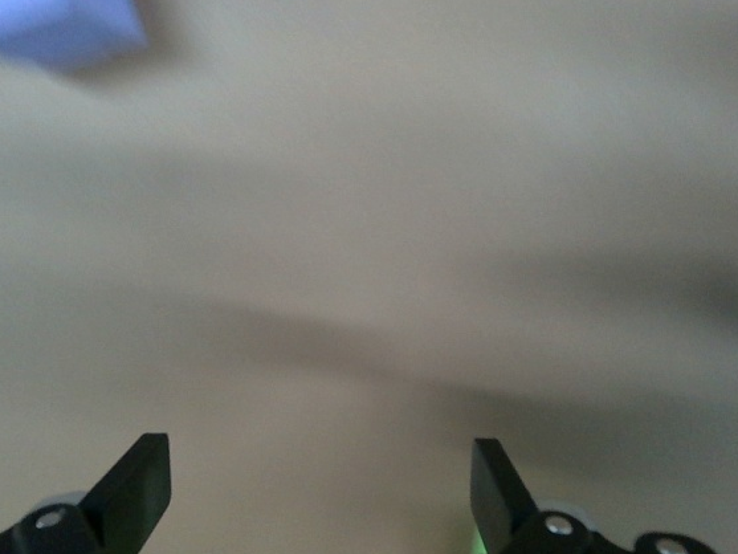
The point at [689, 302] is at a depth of 263 millimetres.
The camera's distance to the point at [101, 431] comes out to 297 millimetres.
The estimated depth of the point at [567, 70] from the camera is 241 millimetres.
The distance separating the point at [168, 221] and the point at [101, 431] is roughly 134 millimetres.
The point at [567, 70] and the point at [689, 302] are 131 millimetres apart.
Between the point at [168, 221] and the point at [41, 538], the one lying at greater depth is the point at [168, 221].
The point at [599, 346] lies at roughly 270 millimetres from the camera.
